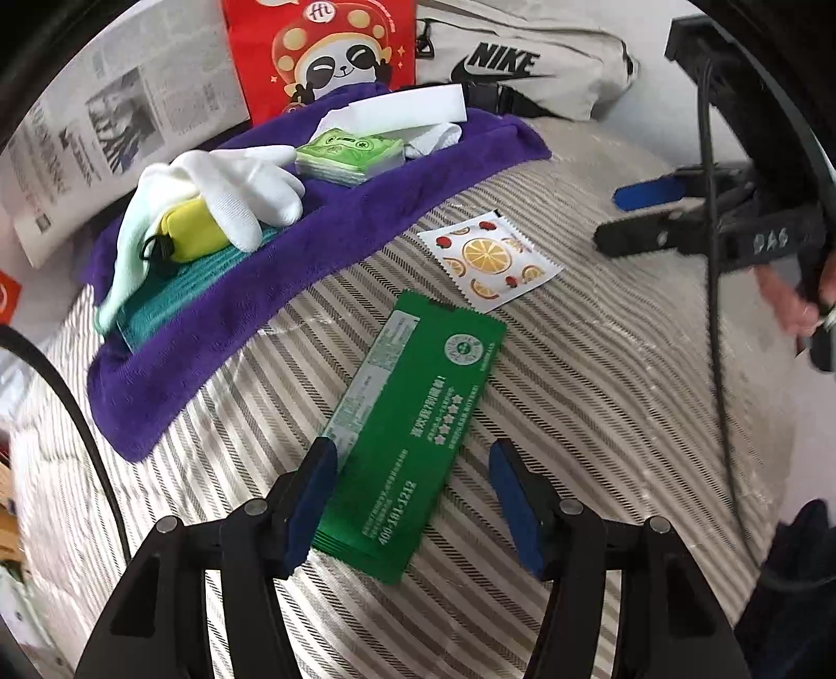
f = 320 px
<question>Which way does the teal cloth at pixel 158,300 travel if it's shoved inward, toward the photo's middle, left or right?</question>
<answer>right</answer>
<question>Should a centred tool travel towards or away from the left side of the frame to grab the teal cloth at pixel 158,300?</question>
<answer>towards</answer>
